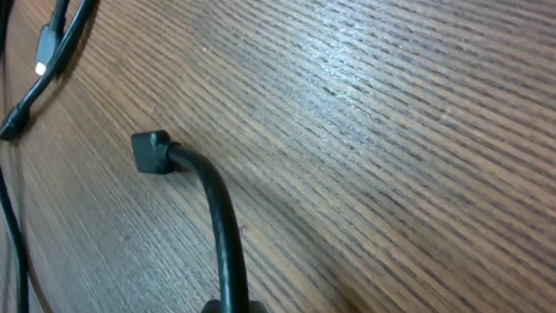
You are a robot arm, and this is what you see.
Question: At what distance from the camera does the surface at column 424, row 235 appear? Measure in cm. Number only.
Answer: 9.2

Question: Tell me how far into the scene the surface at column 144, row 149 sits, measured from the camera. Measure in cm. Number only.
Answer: 13.5

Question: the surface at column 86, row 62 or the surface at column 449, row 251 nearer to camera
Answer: surface at column 449, row 251

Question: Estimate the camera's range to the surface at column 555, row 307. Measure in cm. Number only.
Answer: 7.7

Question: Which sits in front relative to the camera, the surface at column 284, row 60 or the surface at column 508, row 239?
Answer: surface at column 508, row 239

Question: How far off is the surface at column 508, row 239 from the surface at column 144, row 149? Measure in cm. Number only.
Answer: 10.9

